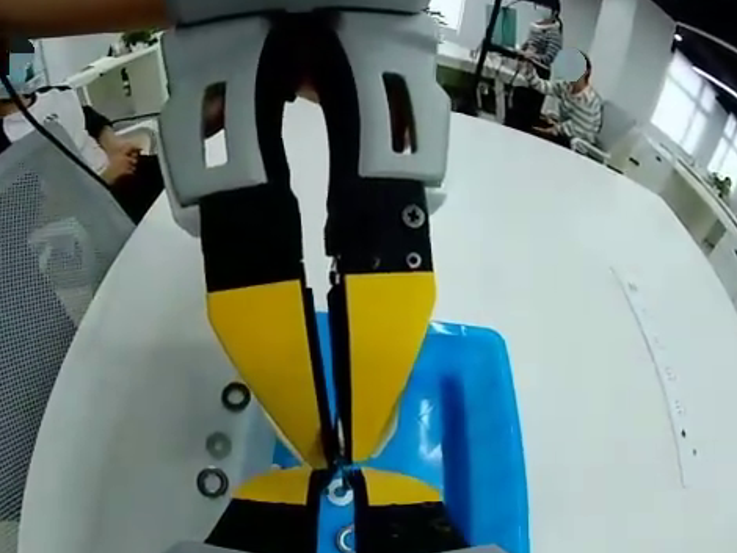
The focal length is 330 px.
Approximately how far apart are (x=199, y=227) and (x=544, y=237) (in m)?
0.39

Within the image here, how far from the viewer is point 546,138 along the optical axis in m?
1.74

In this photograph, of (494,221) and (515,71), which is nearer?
(494,221)

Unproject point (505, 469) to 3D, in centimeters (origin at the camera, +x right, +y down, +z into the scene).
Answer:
(7.4, 9.6, 14.0)

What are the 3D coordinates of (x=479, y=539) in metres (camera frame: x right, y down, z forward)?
(0.066, 0.142, 0.133)

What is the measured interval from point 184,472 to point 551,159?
75.3 cm

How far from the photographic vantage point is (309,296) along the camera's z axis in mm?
70

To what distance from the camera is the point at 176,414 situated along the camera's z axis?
0.559 ft

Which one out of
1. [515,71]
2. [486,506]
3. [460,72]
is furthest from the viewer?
[460,72]

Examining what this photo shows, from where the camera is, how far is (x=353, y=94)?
0.08 metres

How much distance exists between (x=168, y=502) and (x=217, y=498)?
32 millimetres

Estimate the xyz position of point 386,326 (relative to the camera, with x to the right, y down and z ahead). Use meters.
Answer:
(0.004, 0.011, 0.072)

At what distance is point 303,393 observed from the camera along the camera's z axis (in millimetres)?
68

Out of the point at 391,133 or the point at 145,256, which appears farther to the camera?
the point at 145,256

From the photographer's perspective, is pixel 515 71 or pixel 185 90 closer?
pixel 185 90

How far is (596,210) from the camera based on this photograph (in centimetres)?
46.9

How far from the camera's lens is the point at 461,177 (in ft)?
1.41

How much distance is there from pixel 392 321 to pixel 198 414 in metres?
0.17

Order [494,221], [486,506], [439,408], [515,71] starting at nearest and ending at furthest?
[486,506] → [439,408] → [494,221] → [515,71]

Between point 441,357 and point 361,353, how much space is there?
0.14 m

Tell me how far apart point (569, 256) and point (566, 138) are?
1.81m

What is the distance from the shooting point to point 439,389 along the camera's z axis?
0.684 feet

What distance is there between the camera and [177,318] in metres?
0.22
